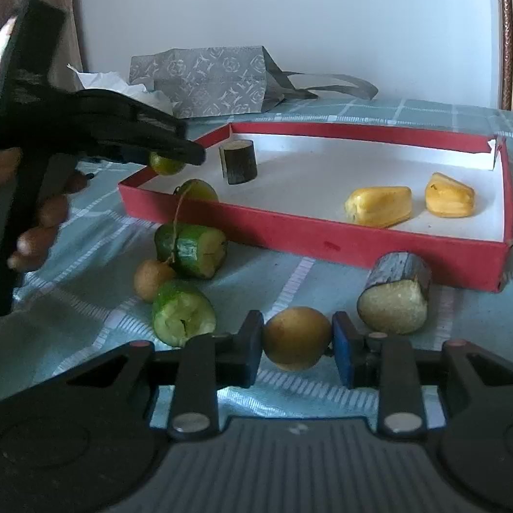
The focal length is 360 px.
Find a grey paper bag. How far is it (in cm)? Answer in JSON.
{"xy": [204, 81], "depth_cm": 58.9}
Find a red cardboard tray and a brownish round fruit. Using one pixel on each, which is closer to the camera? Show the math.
Red cardboard tray: at (311, 164), depth ≈ 37.4 cm
Brownish round fruit: at (295, 338), depth ≈ 12.3 cm
Comparison: 12.3 < 37.4
Answer: brownish round fruit
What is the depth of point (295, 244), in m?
0.237
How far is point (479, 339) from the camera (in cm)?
16.3
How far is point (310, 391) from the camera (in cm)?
15.0
